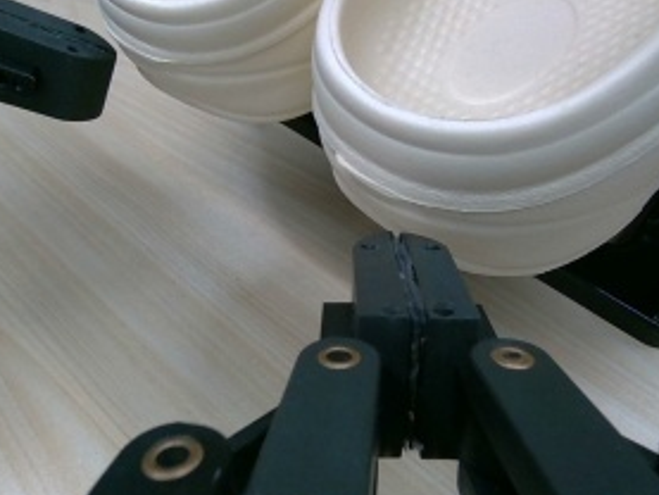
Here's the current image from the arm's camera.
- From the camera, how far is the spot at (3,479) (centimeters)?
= 18
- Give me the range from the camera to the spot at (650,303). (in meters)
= 0.21
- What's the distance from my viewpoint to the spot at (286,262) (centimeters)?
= 24
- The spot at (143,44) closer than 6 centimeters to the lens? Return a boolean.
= false
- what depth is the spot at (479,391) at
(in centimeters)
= 7
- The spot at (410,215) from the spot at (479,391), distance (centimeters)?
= 5
